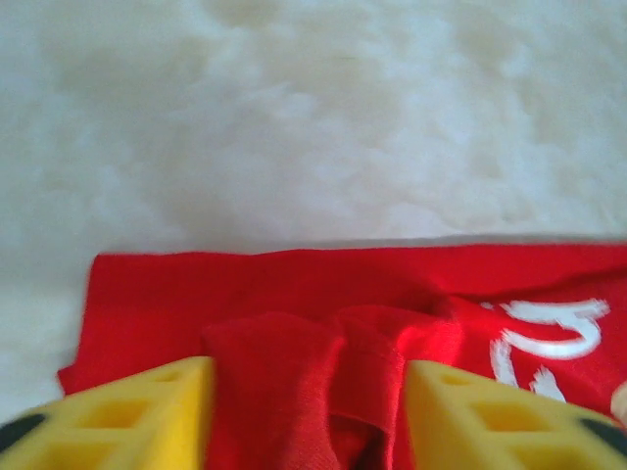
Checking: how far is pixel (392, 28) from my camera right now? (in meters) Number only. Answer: 0.201
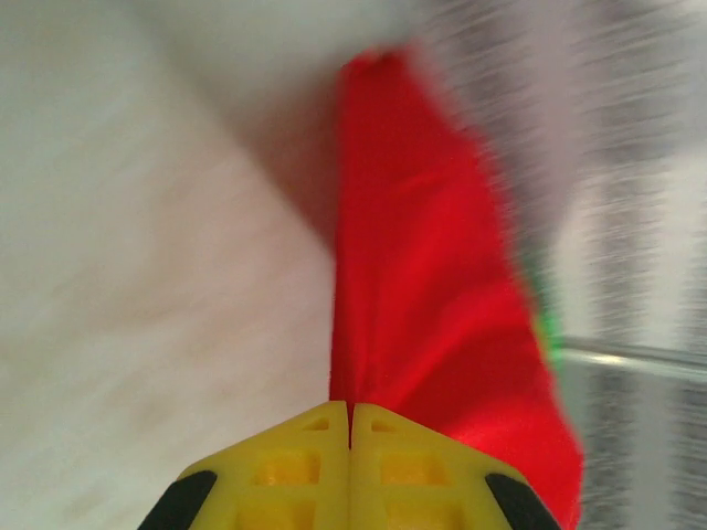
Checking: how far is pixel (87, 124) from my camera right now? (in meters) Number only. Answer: 0.197
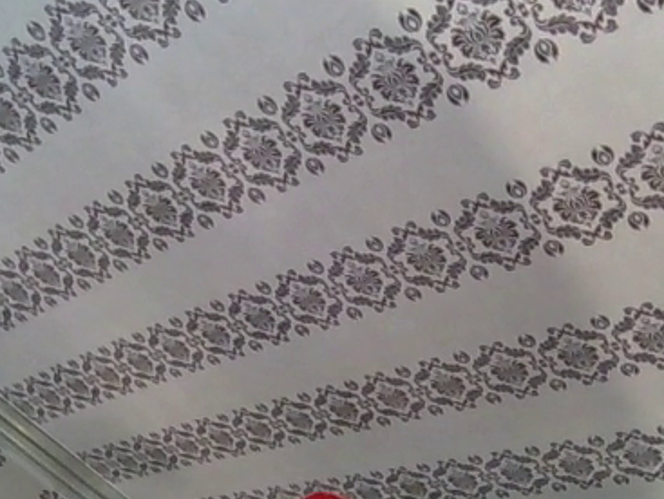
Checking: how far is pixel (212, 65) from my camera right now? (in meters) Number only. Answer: 0.491
